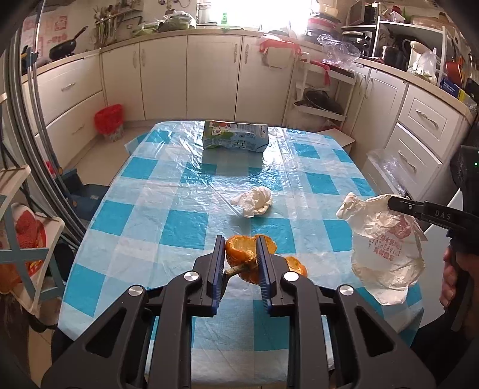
Q: If the camera wanted to lean toward the plastic bag at 386,248, which way would it lean, right or left?
A: right
Q: If this photo were rotated 180 degrees, which side would the plastic bag at 386,248 be on, right or left?
A: left
